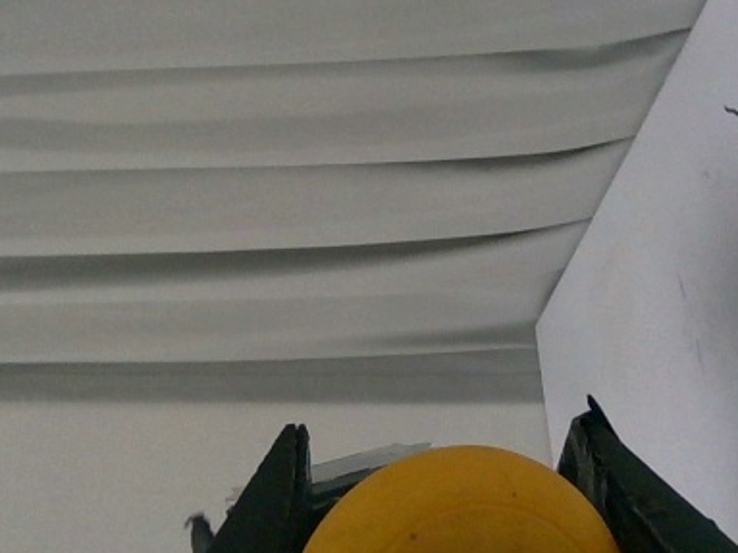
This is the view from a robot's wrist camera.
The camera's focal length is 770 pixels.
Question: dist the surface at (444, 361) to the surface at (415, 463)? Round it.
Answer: 34 in

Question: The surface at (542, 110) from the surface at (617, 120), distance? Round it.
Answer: 3 in

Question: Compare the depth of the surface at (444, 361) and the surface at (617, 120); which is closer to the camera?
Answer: the surface at (617, 120)

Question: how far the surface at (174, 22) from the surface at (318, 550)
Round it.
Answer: 16 in

